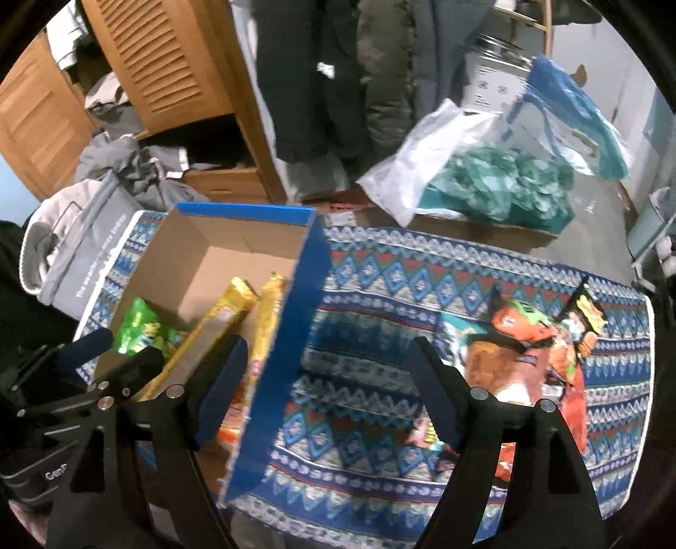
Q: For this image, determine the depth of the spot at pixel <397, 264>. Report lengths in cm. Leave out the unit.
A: 32.2
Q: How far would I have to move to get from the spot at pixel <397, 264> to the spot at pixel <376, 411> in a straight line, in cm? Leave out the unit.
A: 18.0
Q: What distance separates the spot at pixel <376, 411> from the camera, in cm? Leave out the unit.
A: 24.8
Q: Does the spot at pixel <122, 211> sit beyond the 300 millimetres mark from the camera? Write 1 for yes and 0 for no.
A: 1
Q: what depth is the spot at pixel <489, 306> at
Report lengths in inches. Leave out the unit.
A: 11.4
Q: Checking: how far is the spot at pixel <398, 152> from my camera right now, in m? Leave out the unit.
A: 0.420
